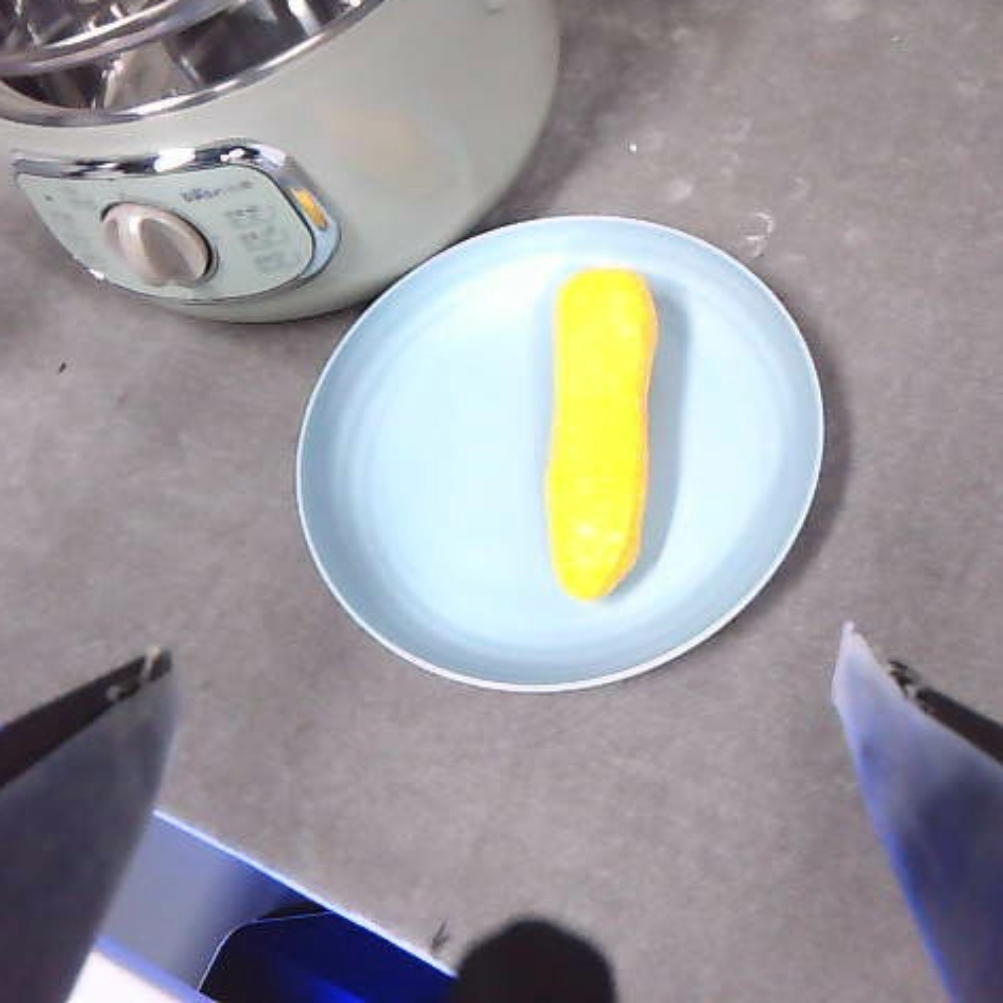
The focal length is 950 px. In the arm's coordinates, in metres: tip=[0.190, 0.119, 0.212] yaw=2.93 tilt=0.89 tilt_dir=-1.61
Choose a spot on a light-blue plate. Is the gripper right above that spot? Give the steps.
Light-blue plate: at (423, 450)
Where the gripper would land: (637, 871)
Offset right in the image: about -0.079 m
Offset up in the image: about 0.161 m
Image right, in the arm's axes = (cos(yaw), sin(yaw)) = (cos(2.93), sin(2.93)) = (-0.978, 0.210)
Image up, in the arm's axes = (-sin(yaw), cos(yaw)) = (-0.210, -0.978)
Move = offset right * image right + offset up * image up = -0.079 * (-0.978, 0.210) + 0.161 * (-0.210, -0.978) = (0.043, -0.174) m
Target = tip + move = (0.190, 0.119) + (0.043, -0.174) = (0.233, -0.055) m
Distance to move = sqrt(0.043^2 + (-0.174)^2) = 0.179 m
Lined up (within 0.02 m)? 0.179 >= 0.02, so no
